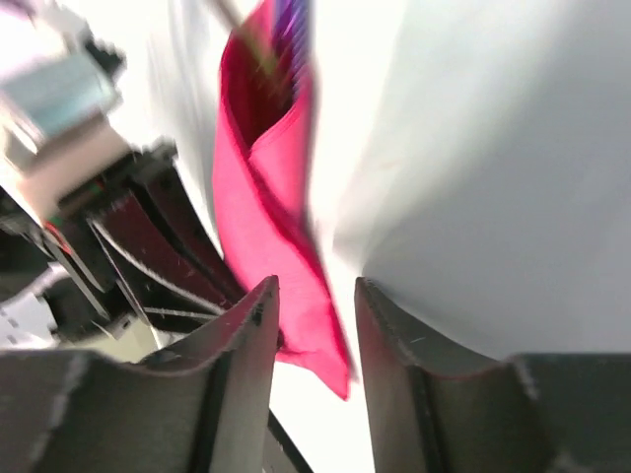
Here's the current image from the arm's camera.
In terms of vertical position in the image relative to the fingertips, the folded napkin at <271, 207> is further up.
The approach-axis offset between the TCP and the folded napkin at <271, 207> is 0.028 metres.
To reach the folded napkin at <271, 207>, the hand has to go left.
